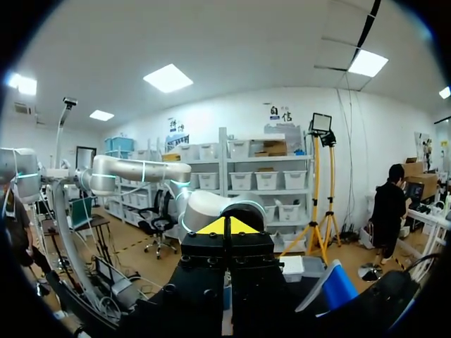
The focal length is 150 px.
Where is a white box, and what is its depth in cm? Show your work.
Location: (242, 179)
Endpoints: (231, 181), (251, 180)
Span in the image = sqrt((251 - 231)^2 + (181 - 180)^2) = 20 px
True span: about 25.1 cm
Distance = focal length * true span / span in the image = 150 * 25.1 / 20 = 188.2 cm
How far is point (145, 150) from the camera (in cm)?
234.9
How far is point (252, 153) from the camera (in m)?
2.11
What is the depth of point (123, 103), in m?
2.41
